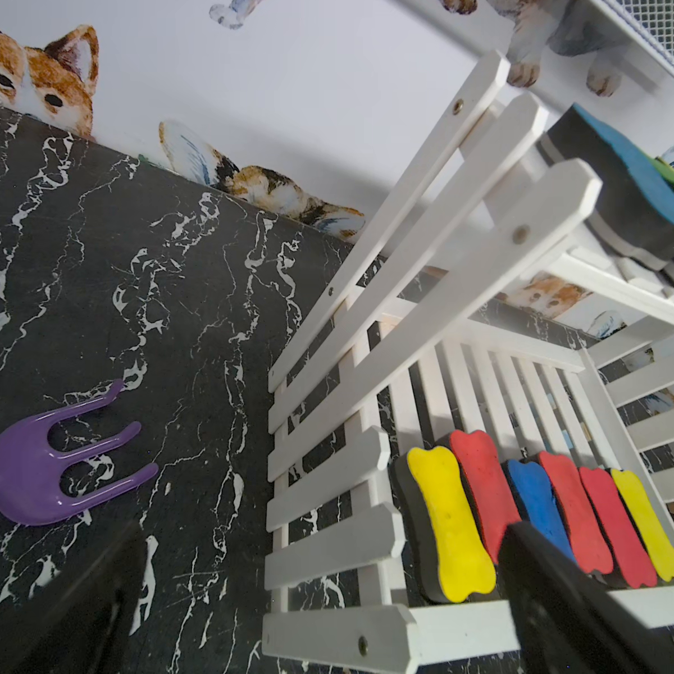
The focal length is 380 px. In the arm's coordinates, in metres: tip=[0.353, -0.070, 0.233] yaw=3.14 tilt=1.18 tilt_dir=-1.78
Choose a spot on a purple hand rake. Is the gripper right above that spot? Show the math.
Purple hand rake: at (44, 466)
Where the gripper would land: (176, 606)
Offset right in the picture ≈ -0.104 m
Offset up in the picture ≈ 0.070 m
Picture right, in the arm's axes = (cos(yaw), sin(yaw)) = (cos(3.14), sin(3.14)) = (-1.000, 0.002)
Picture up, in the arm's axes = (-sin(yaw), cos(yaw)) = (-0.002, -1.000)
Move = offset right × picture right + offset up × picture up = -0.104 × (-1.000, 0.002) + 0.070 × (-0.002, -1.000) = (0.104, -0.070) m
New position = tip + move = (0.353, -0.070) + (0.104, -0.070) = (0.457, -0.140) m
Length of the move = √(0.104² + (-0.070)²) = 0.125 m
Lined up (within 0.02 m)? 0.125 ≥ 0.02, so no
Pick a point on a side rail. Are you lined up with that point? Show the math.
Side rail: at (323, 554)
Where the gripper would land: (176, 606)
Offset right in the picture ≈ 0.059 m
Offset up in the picture ≈ 0.018 m
Picture right, in the arm's axes = (cos(yaw), sin(yaw)) = (cos(3.14), sin(3.14)) = (-1.000, 0.002)
Picture up, in the arm's axes = (-sin(yaw), cos(yaw)) = (-0.002, -1.000)
Move = offset right × picture right + offset up × picture up = 0.059 × (-1.000, 0.002) + 0.018 × (-0.002, -1.000) = (-0.059, -0.018) m
New position = tip + move = (0.353, -0.070) + (-0.059, -0.018) = (0.294, -0.088) m
Length of the move = √((-0.059)² + (-0.018)²) = 0.062 m
Lined up (within 0.02 m)? 0.062 ≥ 0.02, so no
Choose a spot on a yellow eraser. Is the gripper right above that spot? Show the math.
Yellow eraser: at (445, 518)
Where the gripper would land: (176, 606)
Offset right in the picture ≈ 0.106 m
Offset up in the picture ≈ 0.029 m
Picture right, in the arm's axes = (cos(yaw), sin(yaw)) = (cos(3.14), sin(3.14)) = (-1.000, 0.002)
Picture up, in the arm's axes = (-sin(yaw), cos(yaw)) = (-0.002, -1.000)
Move = offset right × picture right + offset up × picture up = 0.106 × (-1.000, 0.002) + 0.029 × (-0.002, -1.000) = (-0.106, -0.029) m
New position = tip + move = (0.353, -0.070) + (-0.106, -0.029) = (0.247, -0.099) m
Length of the move = √((-0.106)² + (-0.029)²) = 0.110 m
Lined up (within 0.02 m)? 0.110 ≥ 0.02, so no
